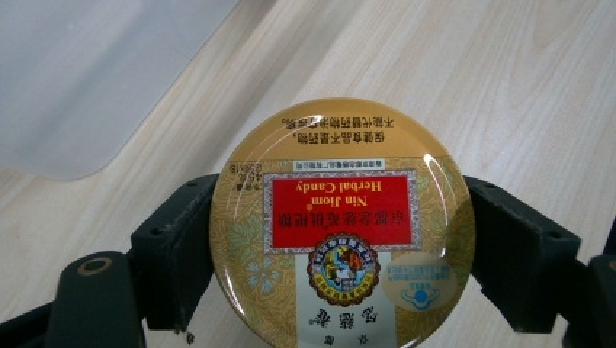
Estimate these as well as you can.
Next: point 57,221 or the round golden candy tin at 342,224, which is closer to the camera?
Answer:
Pretty sure it's the round golden candy tin at 342,224.
How far off is point 353,58 from whoever took this picture?
Answer:
About 17.9 centimetres.
I'd like the distance from the camera to point 528,164.
Answer:
16.7 centimetres or so.
Measure how much further back point 103,193 is relative to point 150,247.
Answer:
Roughly 9.3 centimetres farther from the camera.
Please estimate how far point 103,193 lies from the round golden candy tin at 342,224.
Answer:
They're about 13.7 centimetres apart.
How far is point 552,295 from where the picture was taken?
Answer:
6.6 centimetres.
How far does the camera sit from point 128,150?
Answer:
16.2 centimetres from the camera.
I'd like to know the distance between point 528,164 and point 353,58.
Answer:
My estimate is 11.0 centimetres.
